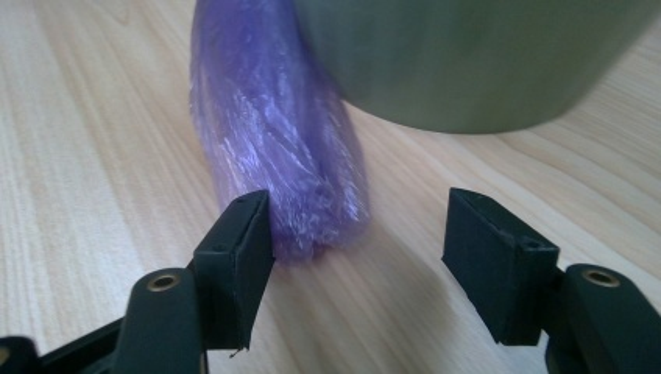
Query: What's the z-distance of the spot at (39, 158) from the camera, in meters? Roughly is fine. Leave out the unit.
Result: 0.14
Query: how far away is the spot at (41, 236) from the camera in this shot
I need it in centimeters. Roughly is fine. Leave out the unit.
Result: 12
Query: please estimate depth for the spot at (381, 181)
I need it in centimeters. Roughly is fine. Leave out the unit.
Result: 13
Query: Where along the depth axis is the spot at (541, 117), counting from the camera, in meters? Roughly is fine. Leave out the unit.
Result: 0.15
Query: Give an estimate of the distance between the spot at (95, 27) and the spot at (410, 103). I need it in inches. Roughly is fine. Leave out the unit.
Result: 8
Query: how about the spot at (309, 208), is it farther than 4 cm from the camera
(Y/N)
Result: Y.
